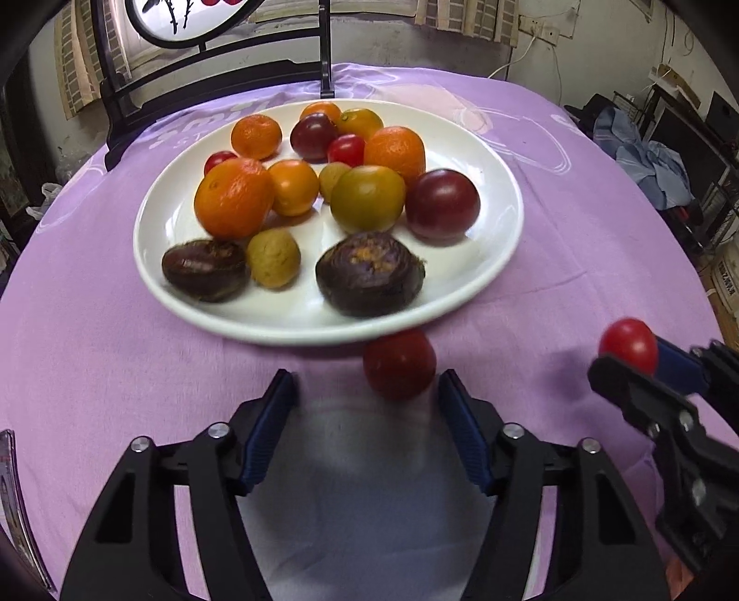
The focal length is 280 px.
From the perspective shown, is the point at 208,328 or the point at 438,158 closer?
the point at 208,328

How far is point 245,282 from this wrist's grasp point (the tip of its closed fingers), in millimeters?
76

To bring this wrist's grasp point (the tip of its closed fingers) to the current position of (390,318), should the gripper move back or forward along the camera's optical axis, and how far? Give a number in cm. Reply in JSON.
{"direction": "back", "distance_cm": 3.2}

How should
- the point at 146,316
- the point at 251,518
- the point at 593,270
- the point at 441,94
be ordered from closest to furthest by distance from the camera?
the point at 251,518 → the point at 146,316 → the point at 593,270 → the point at 441,94

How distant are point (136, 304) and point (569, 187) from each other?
0.375m

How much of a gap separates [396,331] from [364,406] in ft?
0.134

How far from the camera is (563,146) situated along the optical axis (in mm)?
257

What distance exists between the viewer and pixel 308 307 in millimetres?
131

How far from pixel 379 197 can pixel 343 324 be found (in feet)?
0.214

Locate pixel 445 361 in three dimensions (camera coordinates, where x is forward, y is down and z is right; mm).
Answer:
(129, 27, 38)

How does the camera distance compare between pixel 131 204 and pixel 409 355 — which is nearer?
pixel 409 355

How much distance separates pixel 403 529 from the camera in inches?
3.52

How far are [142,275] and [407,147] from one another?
0.531 feet

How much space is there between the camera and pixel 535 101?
0.342 meters

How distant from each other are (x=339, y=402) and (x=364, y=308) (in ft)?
0.141

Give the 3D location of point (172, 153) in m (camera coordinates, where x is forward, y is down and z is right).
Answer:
(0.231, -0.170, -0.216)

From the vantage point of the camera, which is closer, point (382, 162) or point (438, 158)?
point (382, 162)

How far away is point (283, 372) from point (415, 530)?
0.088m

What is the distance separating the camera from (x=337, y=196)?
139 millimetres

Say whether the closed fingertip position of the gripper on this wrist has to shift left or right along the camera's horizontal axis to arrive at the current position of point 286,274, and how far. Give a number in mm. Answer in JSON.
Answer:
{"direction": "left", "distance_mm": 36}

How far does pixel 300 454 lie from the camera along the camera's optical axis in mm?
106

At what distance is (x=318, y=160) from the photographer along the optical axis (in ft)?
0.655

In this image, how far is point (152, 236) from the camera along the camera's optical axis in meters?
0.133

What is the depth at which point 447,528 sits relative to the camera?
0.089 metres

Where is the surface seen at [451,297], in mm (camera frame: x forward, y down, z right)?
(103, -3, 33)

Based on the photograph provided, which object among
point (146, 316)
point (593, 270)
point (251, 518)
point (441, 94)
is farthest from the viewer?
point (441, 94)

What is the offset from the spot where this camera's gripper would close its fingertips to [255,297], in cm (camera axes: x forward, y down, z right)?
(0.3, -3.8, -5.4)
